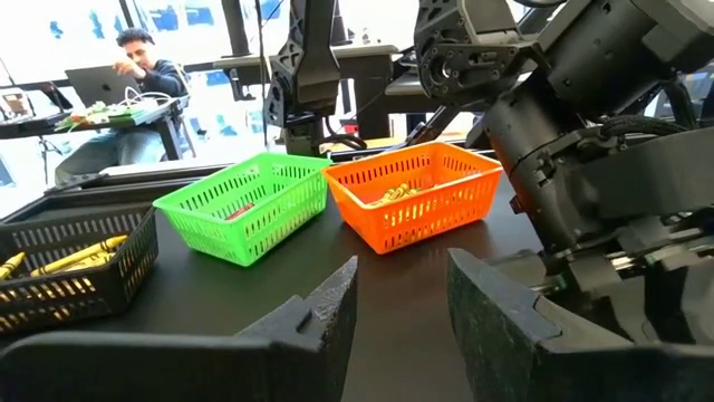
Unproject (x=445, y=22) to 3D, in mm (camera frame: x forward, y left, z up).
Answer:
(243, -58, 122)

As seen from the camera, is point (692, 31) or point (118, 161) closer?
point (692, 31)

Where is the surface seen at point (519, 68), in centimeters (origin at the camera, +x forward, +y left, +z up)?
(23.2, -10.3, 8.8)

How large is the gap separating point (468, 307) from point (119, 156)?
2485 millimetres

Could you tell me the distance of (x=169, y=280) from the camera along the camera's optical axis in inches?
12.73

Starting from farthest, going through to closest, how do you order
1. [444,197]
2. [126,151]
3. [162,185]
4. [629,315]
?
[126,151]
[162,185]
[444,197]
[629,315]

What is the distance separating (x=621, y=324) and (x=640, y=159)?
8.4 centimetres

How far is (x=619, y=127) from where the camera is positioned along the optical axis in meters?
0.19

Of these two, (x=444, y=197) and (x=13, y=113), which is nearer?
(x=444, y=197)

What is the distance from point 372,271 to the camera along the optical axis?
0.31 metres

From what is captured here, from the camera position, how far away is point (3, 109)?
1.74 meters

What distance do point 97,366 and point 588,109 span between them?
0.787ft

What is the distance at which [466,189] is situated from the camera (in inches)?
12.82

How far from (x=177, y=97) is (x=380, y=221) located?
201.2 centimetres

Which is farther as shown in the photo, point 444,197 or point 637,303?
point 444,197

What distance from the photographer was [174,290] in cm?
30.9

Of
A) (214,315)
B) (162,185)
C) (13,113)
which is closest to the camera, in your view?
(214,315)

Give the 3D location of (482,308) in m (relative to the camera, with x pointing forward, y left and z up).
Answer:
(0.075, -0.026, -0.022)

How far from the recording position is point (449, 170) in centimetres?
41.1

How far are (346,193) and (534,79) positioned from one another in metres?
0.17

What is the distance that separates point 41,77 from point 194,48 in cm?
118.5

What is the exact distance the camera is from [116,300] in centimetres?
28.1

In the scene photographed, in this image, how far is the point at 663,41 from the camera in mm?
160
